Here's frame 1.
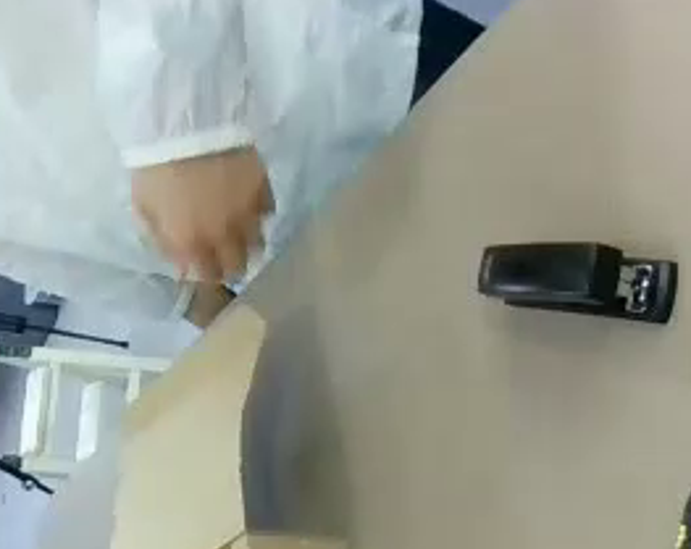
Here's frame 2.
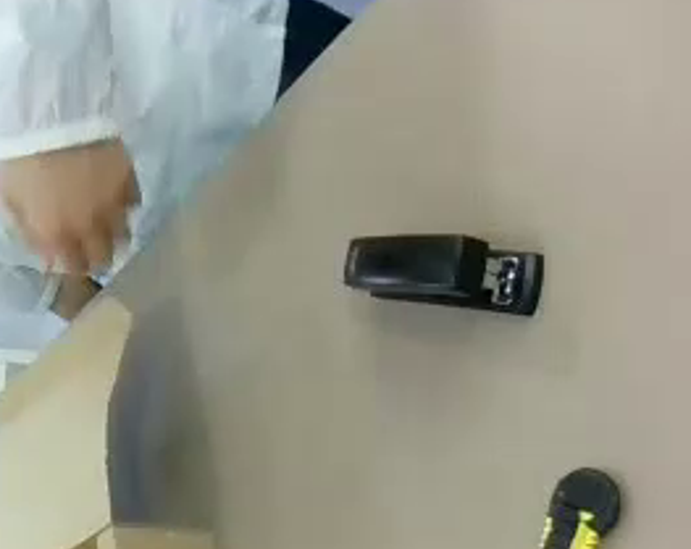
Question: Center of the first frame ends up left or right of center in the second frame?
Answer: left

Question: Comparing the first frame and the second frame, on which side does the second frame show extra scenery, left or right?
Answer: right

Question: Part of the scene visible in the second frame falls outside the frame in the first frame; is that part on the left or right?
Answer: right

